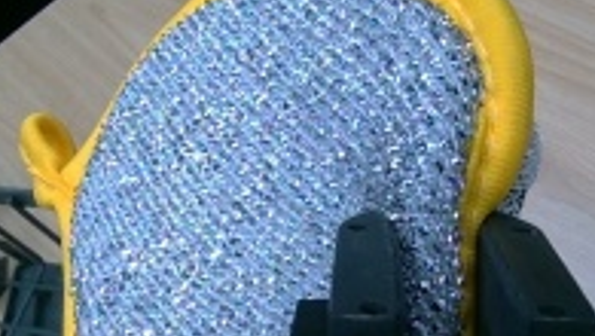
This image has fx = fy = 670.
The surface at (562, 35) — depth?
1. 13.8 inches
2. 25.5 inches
1.
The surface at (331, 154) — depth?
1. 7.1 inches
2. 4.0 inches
2.
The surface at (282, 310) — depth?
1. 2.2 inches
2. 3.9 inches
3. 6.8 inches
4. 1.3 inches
2.
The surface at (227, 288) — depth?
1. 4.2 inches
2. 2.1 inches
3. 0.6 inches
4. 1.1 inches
1.
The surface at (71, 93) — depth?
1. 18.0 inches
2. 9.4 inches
1.
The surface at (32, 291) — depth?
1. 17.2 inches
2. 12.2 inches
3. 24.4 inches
2.
